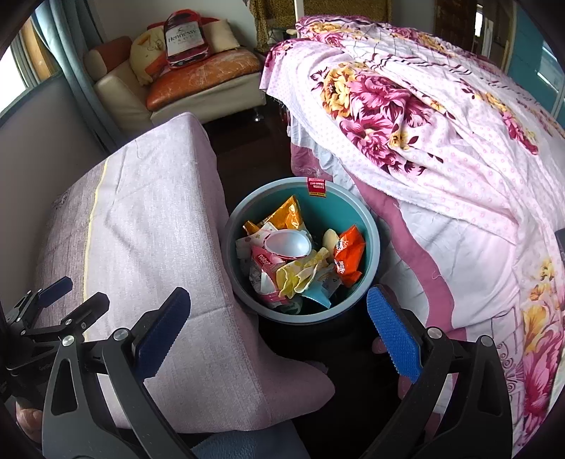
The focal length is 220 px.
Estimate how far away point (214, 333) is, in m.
0.205
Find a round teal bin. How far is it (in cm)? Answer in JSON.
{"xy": [371, 225], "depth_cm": 30.6}
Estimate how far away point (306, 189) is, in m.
0.373
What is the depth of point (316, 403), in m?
0.230
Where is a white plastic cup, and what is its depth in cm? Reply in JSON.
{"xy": [287, 243], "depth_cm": 32.9}
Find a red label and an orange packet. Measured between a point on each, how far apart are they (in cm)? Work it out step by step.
Red label: pixel (316, 187), depth ≈ 36.4 cm
Orange packet: pixel (348, 257), depth ≈ 31.9 cm
Gap across the image ≈ 12.2 cm
Depth gap = 36.4 - 31.9 = 4.5 cm
Distance = sqrt(gap across the image^2 + depth gap^2) = sqrt(12.2^2 + 4.5^2) = 13.0 cm
